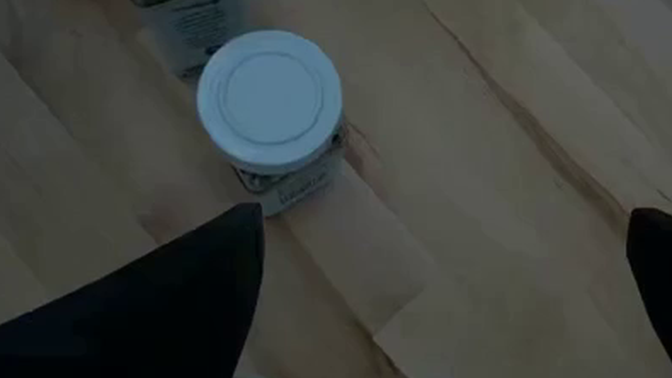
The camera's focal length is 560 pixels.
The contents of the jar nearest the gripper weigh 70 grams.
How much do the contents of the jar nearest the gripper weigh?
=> 70 grams
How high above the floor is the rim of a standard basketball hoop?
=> 10 feet (about 3.05 metres)
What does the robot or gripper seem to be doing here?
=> It seems to be moving in to pick up a jar.
Is the white-lidded jars at x=273, y=101 located on the left relative to the gripper in this image? Write 1 for yes and 0 for no.
=> 1
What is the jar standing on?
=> A wooden surface
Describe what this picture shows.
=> A dim view from above of a clear jar with a round white lid on a wooden surface, with part of another labelled container behind it and two dark gripper fingers at the edges.
